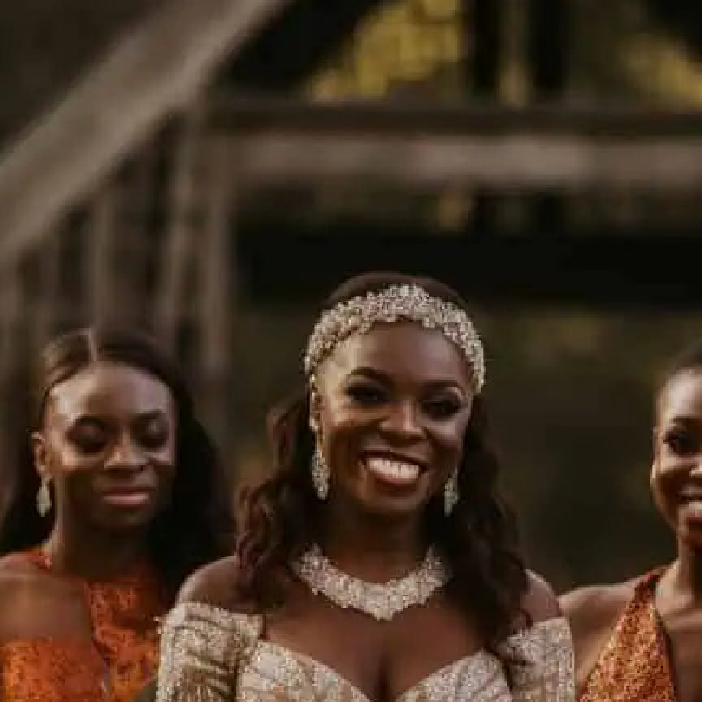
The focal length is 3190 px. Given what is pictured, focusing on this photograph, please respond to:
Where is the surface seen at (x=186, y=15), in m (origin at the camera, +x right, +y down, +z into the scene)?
(-0.63, -1.27, 12.23)

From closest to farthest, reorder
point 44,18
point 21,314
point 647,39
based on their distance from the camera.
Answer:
point 21,314 → point 44,18 → point 647,39

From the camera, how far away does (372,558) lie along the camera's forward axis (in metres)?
6.01

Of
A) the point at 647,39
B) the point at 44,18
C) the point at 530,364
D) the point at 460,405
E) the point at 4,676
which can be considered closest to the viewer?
the point at 460,405

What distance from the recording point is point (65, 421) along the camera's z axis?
7206 millimetres

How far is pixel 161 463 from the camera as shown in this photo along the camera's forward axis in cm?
723

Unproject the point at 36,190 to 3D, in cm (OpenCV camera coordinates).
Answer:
(-118, -60, 1202)

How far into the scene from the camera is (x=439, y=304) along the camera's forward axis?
19.6ft

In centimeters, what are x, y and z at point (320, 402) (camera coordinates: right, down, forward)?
(-6, 10, 600)

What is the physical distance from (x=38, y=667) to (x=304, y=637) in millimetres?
1349

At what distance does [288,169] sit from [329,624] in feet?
22.2

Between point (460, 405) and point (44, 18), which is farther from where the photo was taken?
point (44, 18)

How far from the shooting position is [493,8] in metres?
15.5

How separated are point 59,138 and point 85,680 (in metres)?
5.25

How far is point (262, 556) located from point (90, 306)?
6220 millimetres

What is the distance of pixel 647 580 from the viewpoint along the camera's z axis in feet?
22.7

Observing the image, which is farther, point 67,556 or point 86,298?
point 86,298

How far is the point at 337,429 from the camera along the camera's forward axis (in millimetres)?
5917

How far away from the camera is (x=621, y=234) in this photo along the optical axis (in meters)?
15.0

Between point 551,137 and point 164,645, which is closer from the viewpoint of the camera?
point 164,645

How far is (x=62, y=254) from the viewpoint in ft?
40.0

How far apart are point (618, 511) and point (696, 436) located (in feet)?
92.3

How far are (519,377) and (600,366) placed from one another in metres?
0.87
